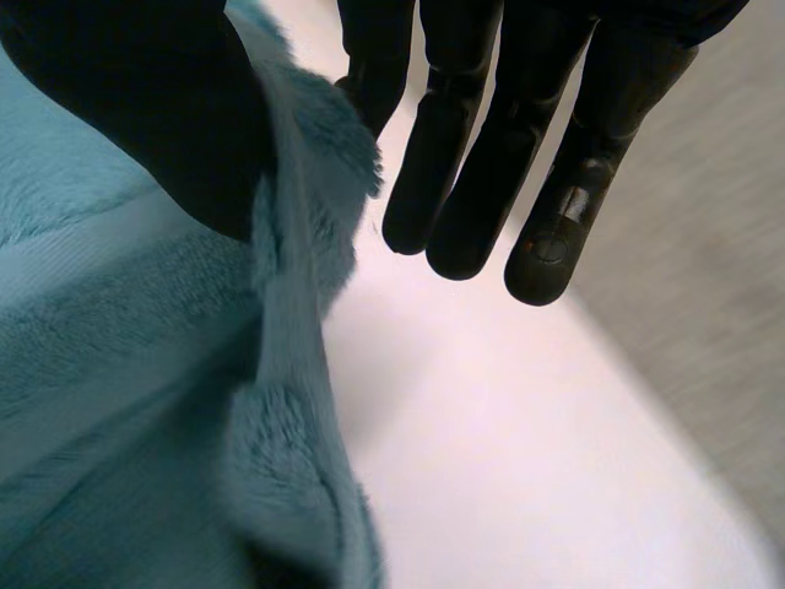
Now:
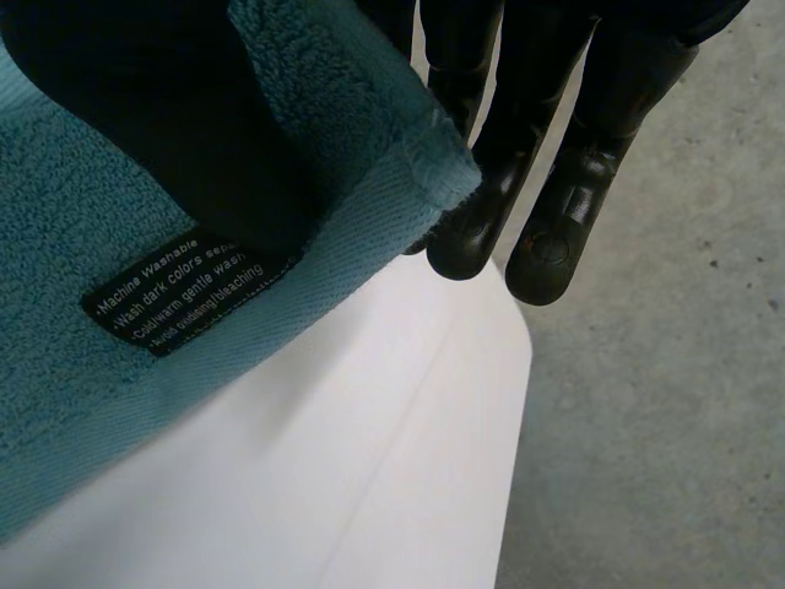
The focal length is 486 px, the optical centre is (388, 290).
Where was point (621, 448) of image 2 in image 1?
out of view
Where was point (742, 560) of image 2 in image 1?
out of view
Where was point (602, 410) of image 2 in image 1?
out of view
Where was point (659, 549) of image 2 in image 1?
out of view
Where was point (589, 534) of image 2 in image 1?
out of view
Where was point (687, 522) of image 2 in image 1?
out of view
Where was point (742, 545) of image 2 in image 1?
out of view
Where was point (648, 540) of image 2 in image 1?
out of view
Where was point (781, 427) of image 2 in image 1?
out of view
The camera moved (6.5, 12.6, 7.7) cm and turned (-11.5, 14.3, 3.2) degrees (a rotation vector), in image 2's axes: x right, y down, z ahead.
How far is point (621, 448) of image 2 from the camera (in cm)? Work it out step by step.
Same point in image 1: out of view, so can't triangulate
Depth ≈ 67.1 cm
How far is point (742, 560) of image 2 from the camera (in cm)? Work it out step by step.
Same point in image 1: out of view, so can't triangulate
Depth ≈ 65.9 cm
